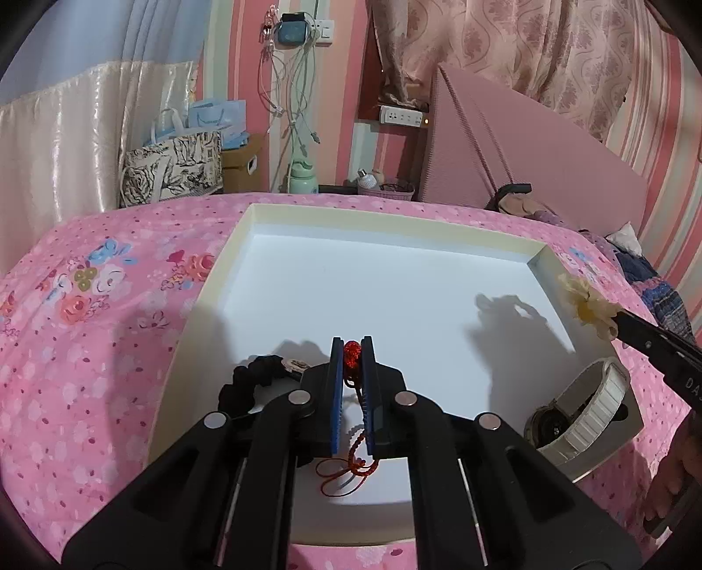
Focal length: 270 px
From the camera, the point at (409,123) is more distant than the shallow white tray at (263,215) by 54.9 centimetres.
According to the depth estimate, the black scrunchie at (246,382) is 12.7 centimetres from the camera.
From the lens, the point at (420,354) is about 17.4 centimetres away.
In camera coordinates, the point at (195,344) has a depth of 13.3 centimetres.
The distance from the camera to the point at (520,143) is 78.2 centimetres.
